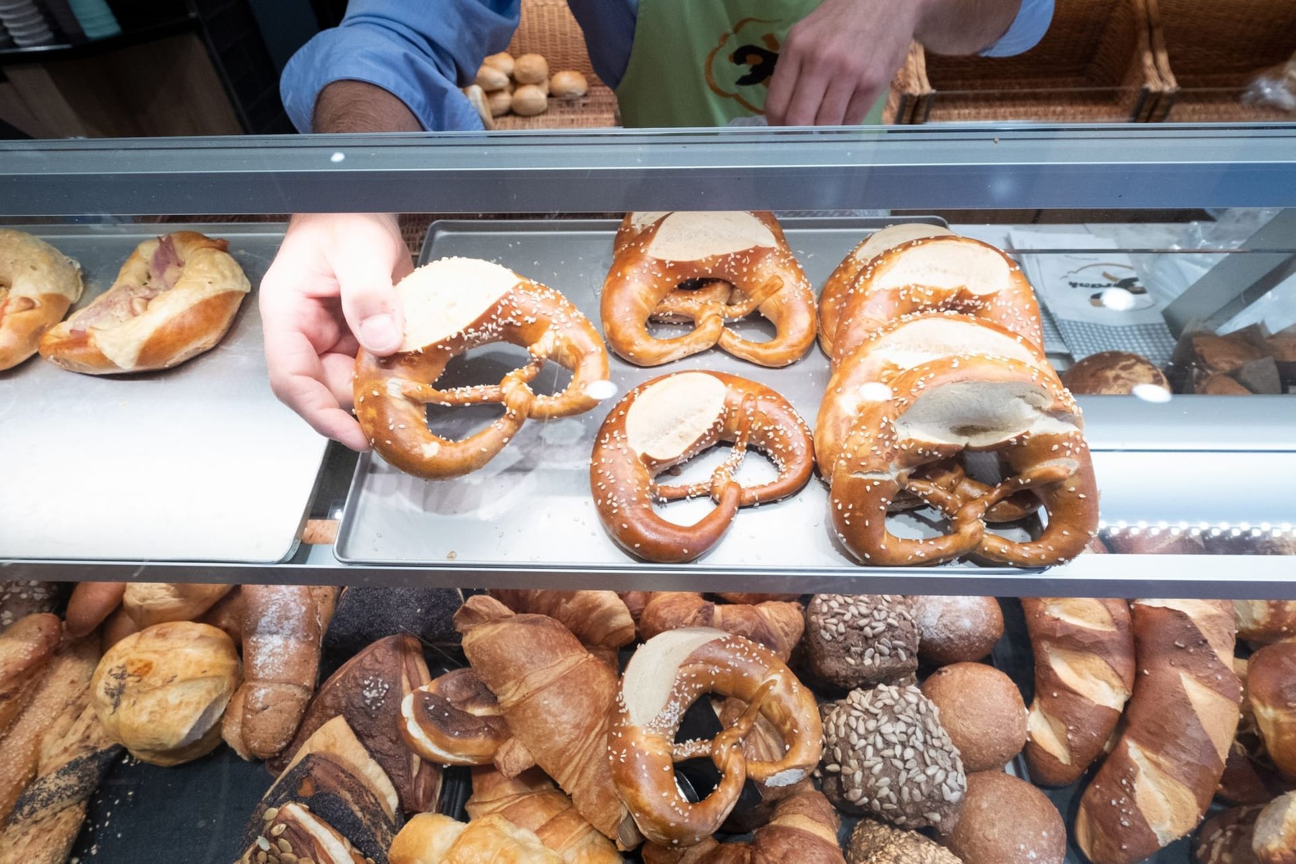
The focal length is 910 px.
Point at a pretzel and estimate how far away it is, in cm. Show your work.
Position in the image: (942, 435)
Opposite edges: (831, 480), (1087, 448)
Size in pixels = √((1087 − 831)² + (480 − 448)²) = 258 px
True size ≈ 14.3 cm
Depth = focal length × true size ÷ size in pixels = 910 × 14.3 ÷ 258 = 50.4 cm
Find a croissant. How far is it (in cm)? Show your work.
Position in the image: (551, 701)
Opposite edges: (481, 595), (636, 844)
Size in pixels = √((636 − 481)² + (844 − 595)²) = 293 px
True size ≈ 18.4 cm
Depth = focal length × true size ÷ size in pixels = 910 × 18.4 ÷ 293 = 57.1 cm
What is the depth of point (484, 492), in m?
0.57
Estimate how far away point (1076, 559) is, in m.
0.52
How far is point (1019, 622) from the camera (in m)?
0.65
